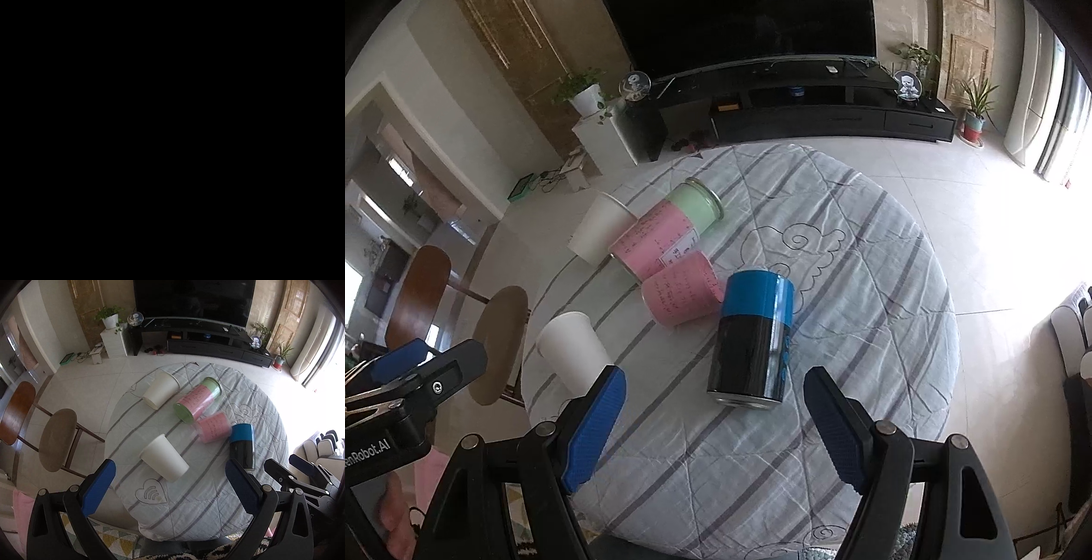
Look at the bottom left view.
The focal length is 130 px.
Query: How wide is the pink-and-green cup @ column 197, row 401, so I know how far to open the claw (inches)? A rough figure will do.
Result: 2 inches
Query: I want to know how far the striped grey cloth @ column 215, row 495 is from the camera. [inches] A rough figure will do.
Result: 10 inches
Query: How far is the dark TV stand @ column 205, row 340 from where the picture was taken (inches)? A rough figure will do.
Result: 55 inches
Query: What distance is the pink cup @ column 213, row 427 from the camera at (inches)? A rough figure will do.
Result: 11 inches
